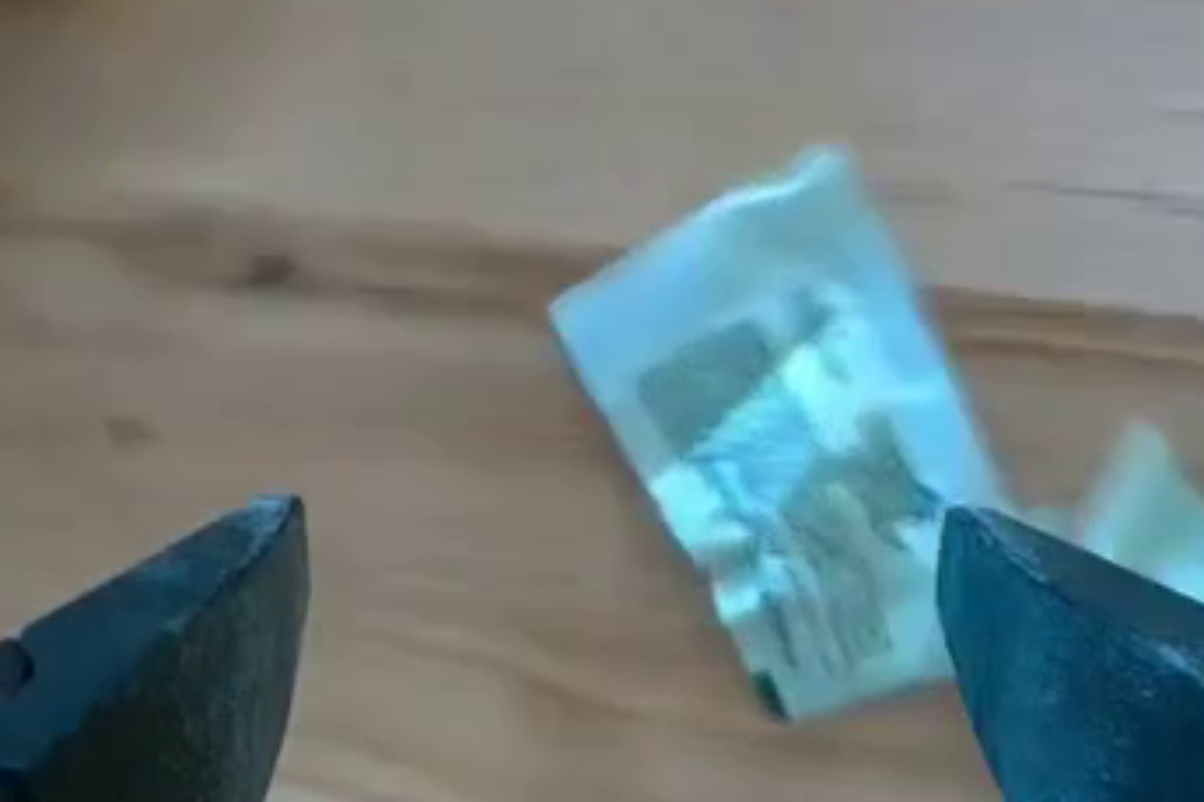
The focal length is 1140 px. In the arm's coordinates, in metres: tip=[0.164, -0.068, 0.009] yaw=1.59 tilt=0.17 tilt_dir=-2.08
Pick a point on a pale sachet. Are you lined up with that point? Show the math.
Pale sachet: at (747, 337)
Where the gripper would land: (649, 486)
Error right in the picture ≈ 0.009 m
Error up in the picture ≈ 0.018 m
Picture right, in the arm's axes = (cos(yaw), sin(yaw)) = (cos(1.59), sin(1.59)) = (-0.019, 1.000)
Picture up, in the arm's axes = (-sin(yaw), cos(yaw)) = (-1.000, -0.019)
Move = error right × picture right + error up × picture up = 0.009 × (-0.019, 1.000) + 0.018 × (-1.000, -0.019) = (-0.018, 0.009) m
Goal = tip + move = (0.164, -0.068) + (-0.018, 0.009) = (0.146, -0.059) m
Distance to move = √((-0.018)² + 0.009²) = 0.02012 m
Lined up (within 0.02 m)? 0.02012 ≥ 0.02, so no
